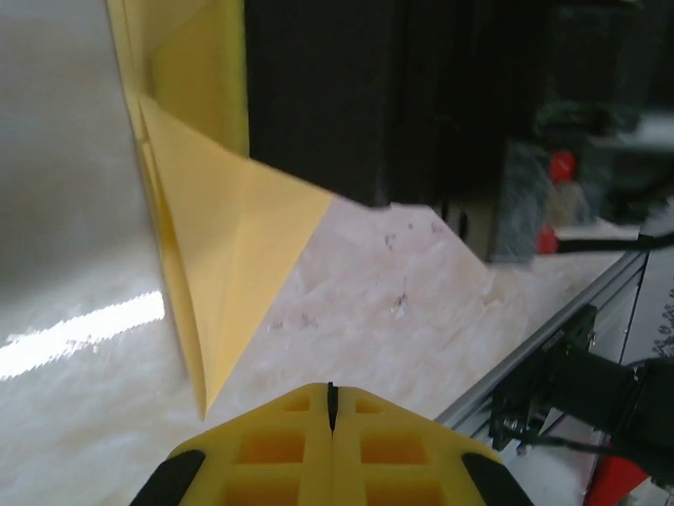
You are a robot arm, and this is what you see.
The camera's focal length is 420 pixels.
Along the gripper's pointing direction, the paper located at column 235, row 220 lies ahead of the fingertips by 0.06 m.
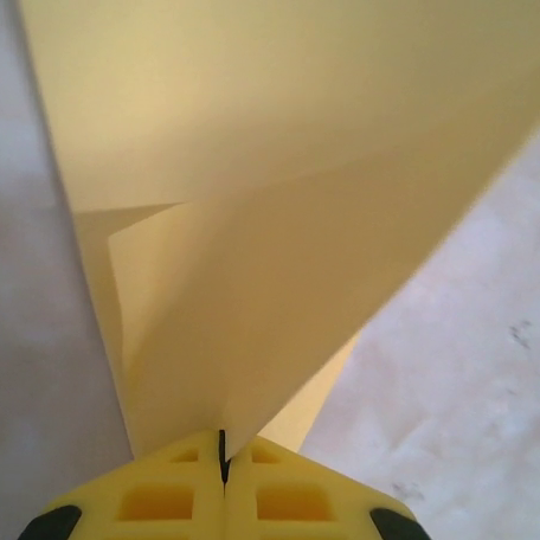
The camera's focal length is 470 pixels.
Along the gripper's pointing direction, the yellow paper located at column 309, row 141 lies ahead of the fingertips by 0.04 m.
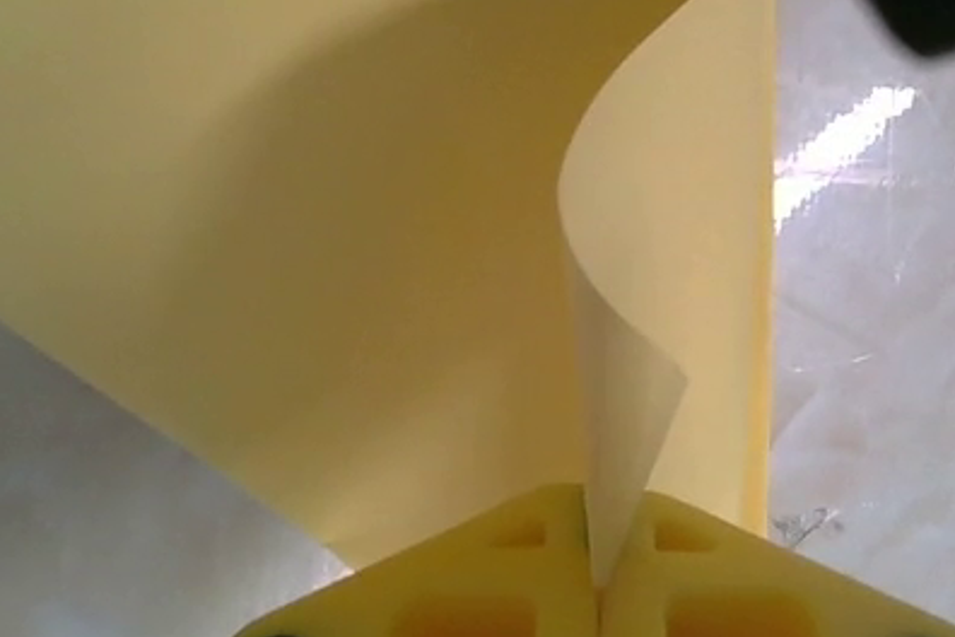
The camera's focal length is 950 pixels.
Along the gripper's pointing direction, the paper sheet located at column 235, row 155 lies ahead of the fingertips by 0.03 m.
